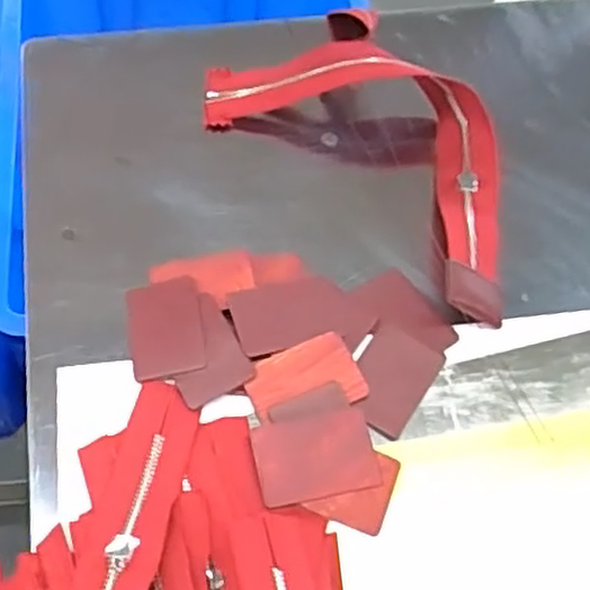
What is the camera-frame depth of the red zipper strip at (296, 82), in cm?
41.6
